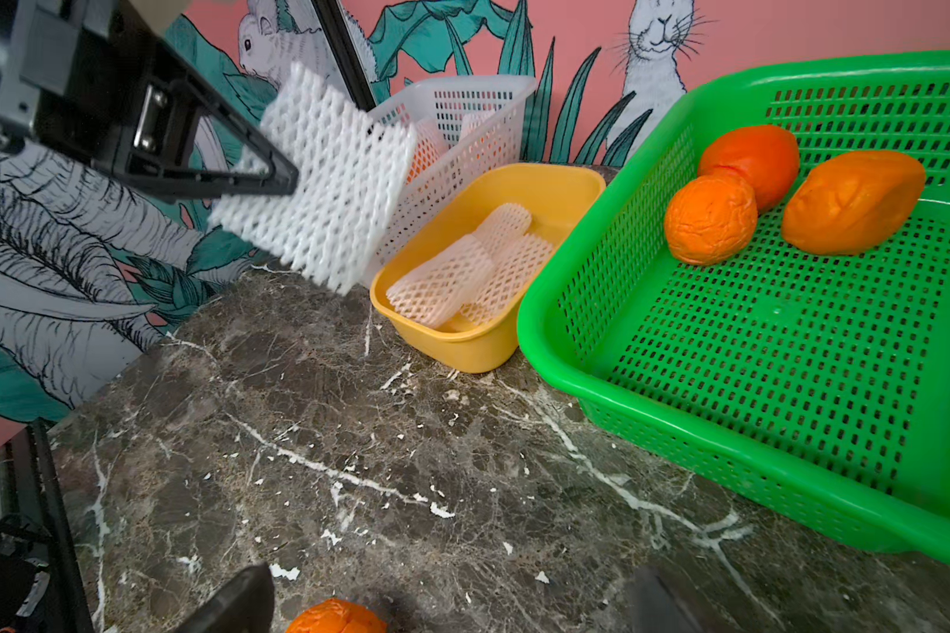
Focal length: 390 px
If the photo were rotated 180 degrees, which side would the green basket @ (x=814, y=377) end up on, left or right?

Left

Would the green basket @ (x=814, y=377) mostly fit inside a crop of the image's left half?

No

